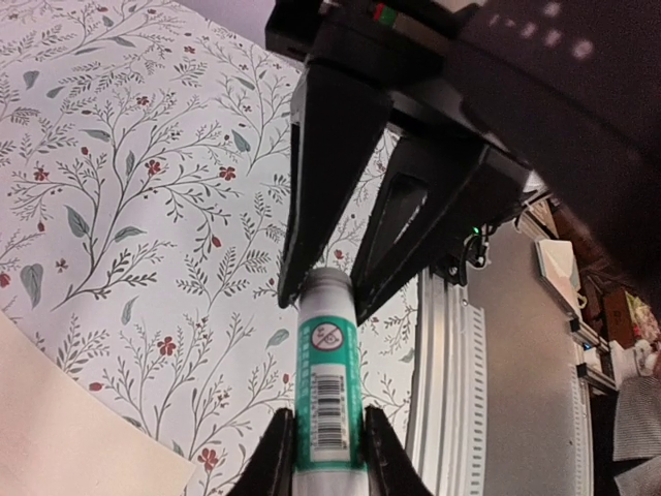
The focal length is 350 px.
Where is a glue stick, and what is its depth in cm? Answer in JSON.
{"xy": [328, 465], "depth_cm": 7.2}
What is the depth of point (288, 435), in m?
0.077
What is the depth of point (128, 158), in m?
0.281
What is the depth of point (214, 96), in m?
0.377
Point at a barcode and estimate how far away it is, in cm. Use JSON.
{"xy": [328, 433], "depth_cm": 7.8}
